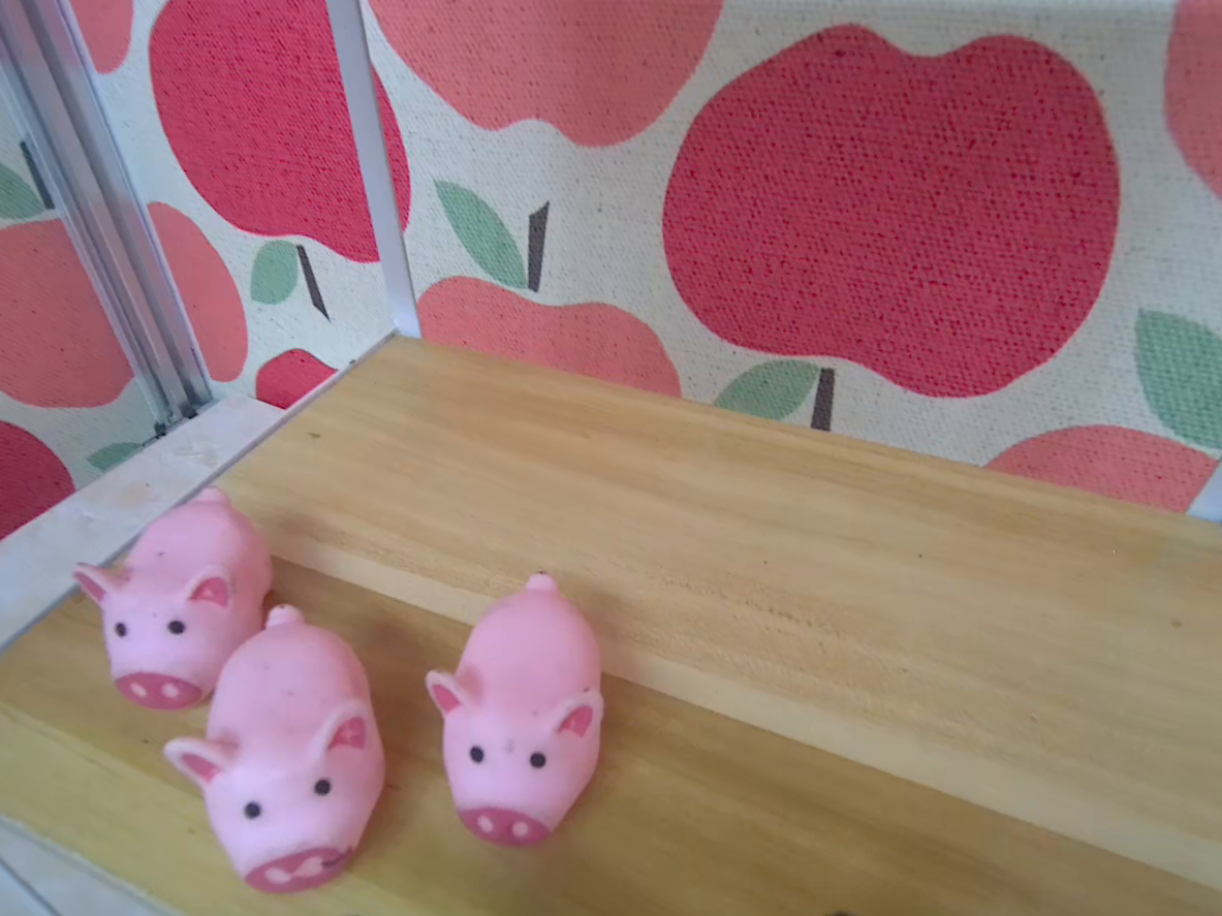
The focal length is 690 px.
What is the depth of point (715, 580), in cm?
18.6
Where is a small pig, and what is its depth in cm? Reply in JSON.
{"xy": [518, 700], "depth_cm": 12.8}
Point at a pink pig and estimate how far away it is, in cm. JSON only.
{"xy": [284, 764], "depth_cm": 12.0}
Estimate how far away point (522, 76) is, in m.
0.332
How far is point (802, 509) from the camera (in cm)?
20.7
